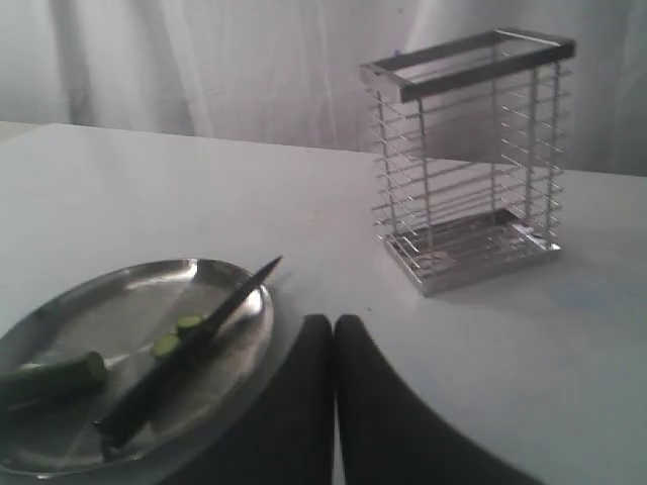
How far is the surface at (420, 185) from where the picture was taken, in mm? Reply in plain English. 761 millimetres.
Find the depth of the surface at (497, 170). Give it in mm. Reply in plain English. Maybe 775 millimetres.
Measure the surface at (497, 170) to the surface at (152, 282), straight line. Give it in mm. Reply in plain English. About 530 millimetres.
Which one is closer to the lens, the surface at (631, 406) or the surface at (320, 50), in this image? Reply in plain English. The surface at (631, 406) is closer.
What distance is the surface at (313, 186) from the camera at, in mm? Reply in plain English. About 795 millimetres from the camera.
distance the surface at (313, 186) and the surface at (631, 406)
Give it in mm. Reply in plain English. They're about 522 millimetres apart.
